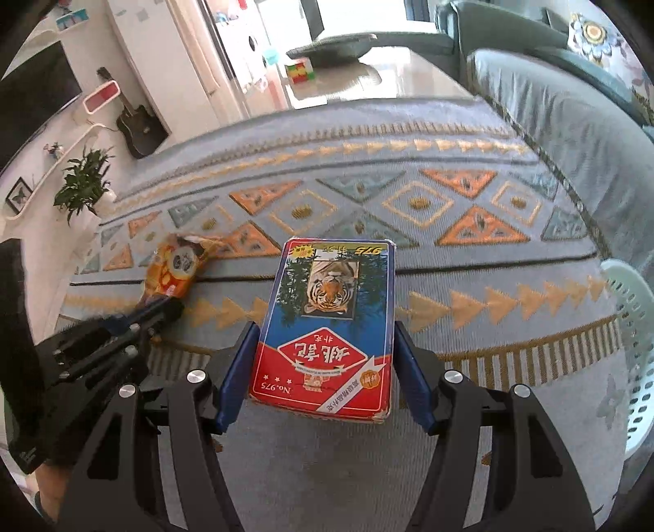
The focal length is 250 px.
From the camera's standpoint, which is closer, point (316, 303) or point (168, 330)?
point (316, 303)

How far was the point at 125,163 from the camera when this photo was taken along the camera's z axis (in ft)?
4.689

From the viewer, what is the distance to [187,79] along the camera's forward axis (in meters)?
1.436

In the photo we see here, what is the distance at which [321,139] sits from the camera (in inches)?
11.10

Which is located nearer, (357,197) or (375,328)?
(375,328)

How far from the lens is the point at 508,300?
13.6cm

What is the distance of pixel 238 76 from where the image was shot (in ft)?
6.648

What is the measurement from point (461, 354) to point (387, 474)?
0.081m

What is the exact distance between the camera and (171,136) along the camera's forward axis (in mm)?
489

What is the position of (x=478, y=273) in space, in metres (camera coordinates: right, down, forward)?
(0.105, 0.005, 0.152)

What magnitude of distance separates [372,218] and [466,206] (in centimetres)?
8.3

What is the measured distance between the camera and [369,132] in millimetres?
272

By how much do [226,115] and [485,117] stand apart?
1.633 ft

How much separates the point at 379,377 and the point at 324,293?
0.045 meters

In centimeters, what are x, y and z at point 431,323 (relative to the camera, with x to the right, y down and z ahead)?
(6.4, 3.5, 14.2)

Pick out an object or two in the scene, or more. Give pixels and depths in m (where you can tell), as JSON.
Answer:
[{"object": "plant", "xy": [82, 184]}, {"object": "card box", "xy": [331, 323], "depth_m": 0.106}, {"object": "sofa", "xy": [572, 123]}]

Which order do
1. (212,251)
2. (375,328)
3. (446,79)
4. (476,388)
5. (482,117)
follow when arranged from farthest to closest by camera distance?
(446,79) > (482,117) > (212,251) > (375,328) > (476,388)

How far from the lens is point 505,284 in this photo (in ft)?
0.466
